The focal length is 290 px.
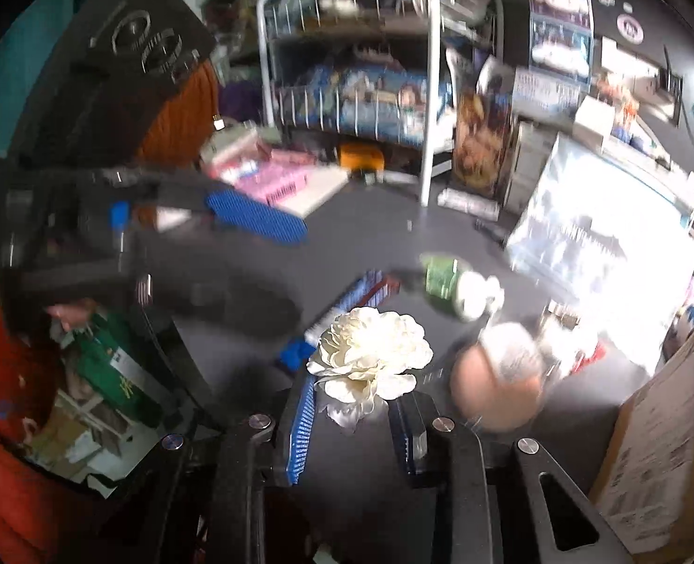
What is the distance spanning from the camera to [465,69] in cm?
33.7

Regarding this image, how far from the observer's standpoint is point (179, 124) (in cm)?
26.8

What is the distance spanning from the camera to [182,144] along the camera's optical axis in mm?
287

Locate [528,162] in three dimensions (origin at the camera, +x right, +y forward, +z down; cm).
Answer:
(23.8, 30.2, -16.0)

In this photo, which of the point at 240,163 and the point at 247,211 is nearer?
the point at 247,211

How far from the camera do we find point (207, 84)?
0.275m

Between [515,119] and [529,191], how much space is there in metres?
0.100

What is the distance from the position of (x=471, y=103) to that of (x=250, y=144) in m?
0.339

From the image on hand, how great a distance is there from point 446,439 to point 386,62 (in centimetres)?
48.0

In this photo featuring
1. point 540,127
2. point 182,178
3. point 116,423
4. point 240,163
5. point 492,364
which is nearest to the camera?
point 182,178

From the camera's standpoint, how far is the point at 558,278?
236mm

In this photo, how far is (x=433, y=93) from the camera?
0.267 m

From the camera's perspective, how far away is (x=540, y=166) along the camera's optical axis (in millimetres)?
292

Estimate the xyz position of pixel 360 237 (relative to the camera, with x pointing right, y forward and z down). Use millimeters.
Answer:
(14, 311, -49)

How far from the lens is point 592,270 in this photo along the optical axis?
0.715 ft

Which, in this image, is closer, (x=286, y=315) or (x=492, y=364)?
(x=492, y=364)

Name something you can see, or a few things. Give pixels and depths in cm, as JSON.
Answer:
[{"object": "dark table", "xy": [385, 239], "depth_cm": 30.8}, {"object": "cream-white artificial flower", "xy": [371, 351], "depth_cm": 10.3}]

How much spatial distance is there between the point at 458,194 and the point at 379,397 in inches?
14.42
